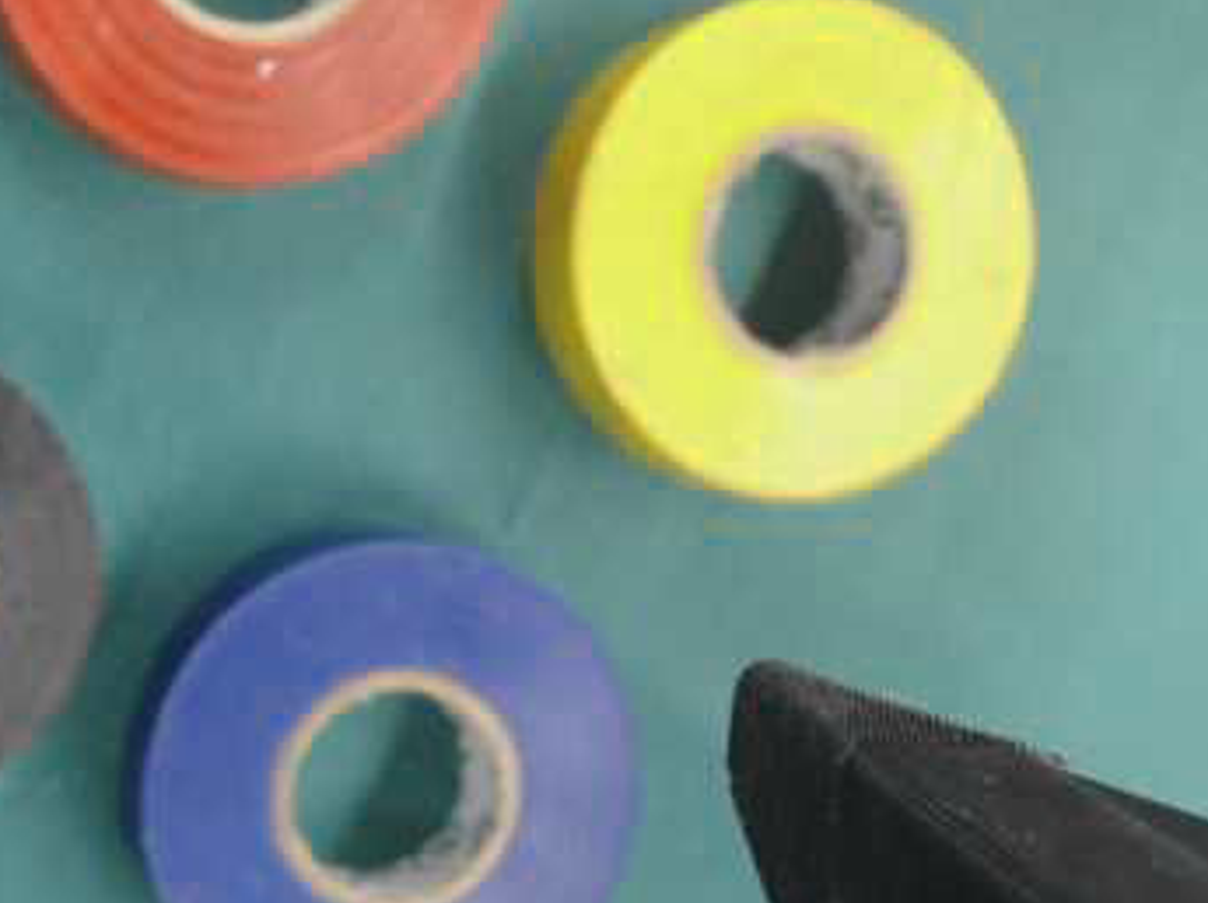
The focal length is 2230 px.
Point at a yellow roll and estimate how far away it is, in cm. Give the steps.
Location: (838, 82)
Edges: (537, 245), (1034, 245)
Apparent size = 1034 - 537 = 497 px
True size ~ 7.7 cm
Depth = focal length * true size / apparent size = 2230 * 7.7 / 497 = 34.5 cm
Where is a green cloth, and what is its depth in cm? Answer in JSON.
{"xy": [1188, 568], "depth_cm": 37.6}
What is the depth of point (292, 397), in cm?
33.1
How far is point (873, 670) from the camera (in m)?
0.363
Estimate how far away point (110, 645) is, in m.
0.329
